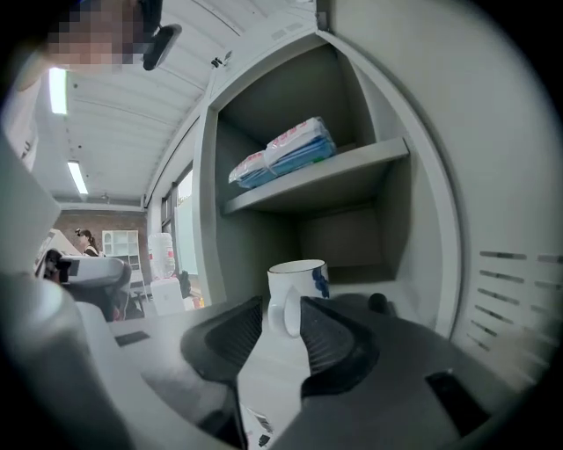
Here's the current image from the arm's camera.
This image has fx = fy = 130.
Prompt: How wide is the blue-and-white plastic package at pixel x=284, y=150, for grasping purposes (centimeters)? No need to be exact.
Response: 4

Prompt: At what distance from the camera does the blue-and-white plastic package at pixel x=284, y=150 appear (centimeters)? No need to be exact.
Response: 13

